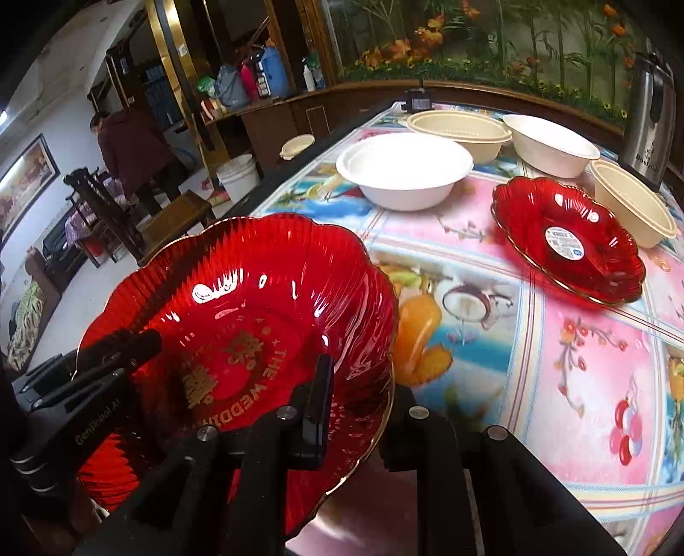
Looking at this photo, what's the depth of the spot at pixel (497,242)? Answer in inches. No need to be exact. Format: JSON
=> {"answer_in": 8}
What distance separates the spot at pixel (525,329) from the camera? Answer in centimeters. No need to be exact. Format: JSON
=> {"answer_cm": 15}
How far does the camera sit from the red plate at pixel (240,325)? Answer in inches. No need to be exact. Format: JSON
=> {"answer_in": 7}
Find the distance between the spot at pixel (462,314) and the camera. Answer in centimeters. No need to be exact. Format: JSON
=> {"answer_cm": 16}
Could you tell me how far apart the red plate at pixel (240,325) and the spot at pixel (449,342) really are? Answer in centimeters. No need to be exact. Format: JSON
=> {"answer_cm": 14}
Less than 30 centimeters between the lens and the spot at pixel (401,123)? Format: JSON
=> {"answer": false}
